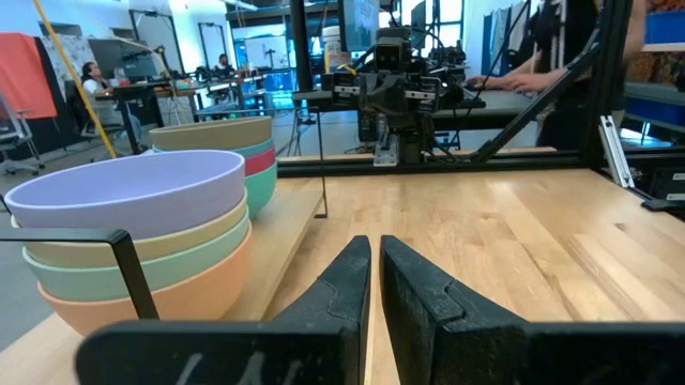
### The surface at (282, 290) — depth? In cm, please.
40.2 cm from the camera.

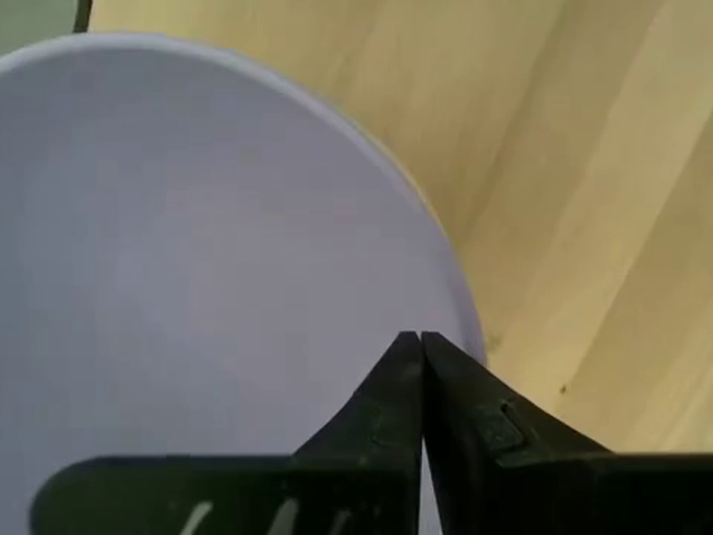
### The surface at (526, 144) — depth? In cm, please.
25.1 cm from the camera.

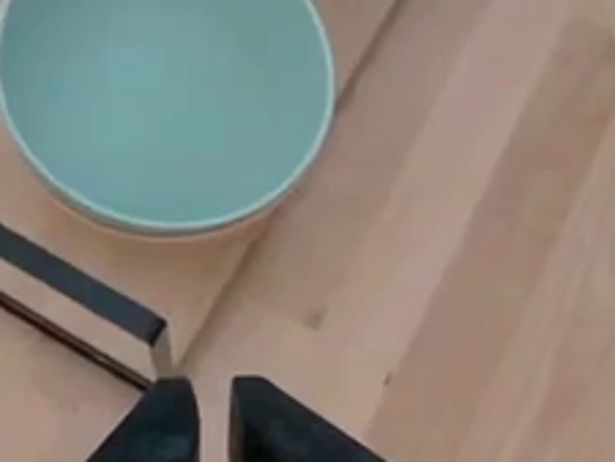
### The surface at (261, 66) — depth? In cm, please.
42.6 cm from the camera.

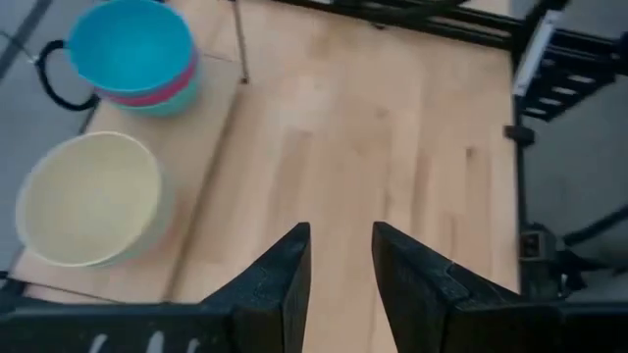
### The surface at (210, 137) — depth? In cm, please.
49.4 cm from the camera.

